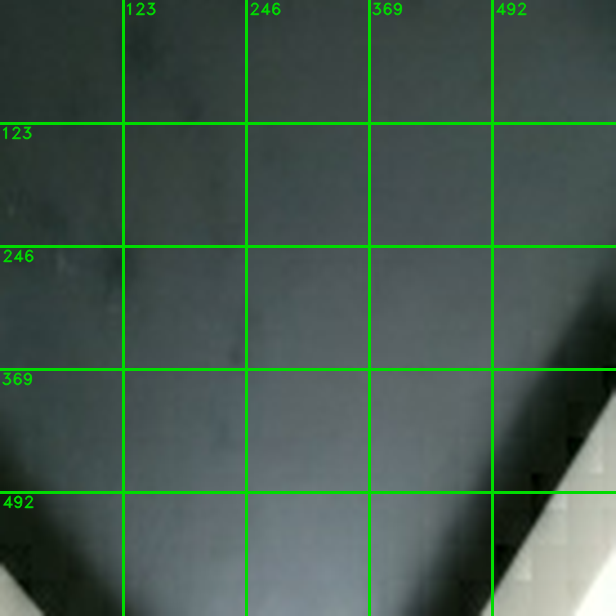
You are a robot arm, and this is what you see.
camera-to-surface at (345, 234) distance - 19.5 cm.
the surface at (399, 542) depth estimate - 21.1 cm.
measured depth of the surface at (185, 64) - 18.6 cm.
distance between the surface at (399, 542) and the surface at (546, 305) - 5.7 cm.
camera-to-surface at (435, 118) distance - 19.0 cm.
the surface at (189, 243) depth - 19.4 cm.
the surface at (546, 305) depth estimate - 20.0 cm.
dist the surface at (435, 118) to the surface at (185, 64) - 6.7 cm.
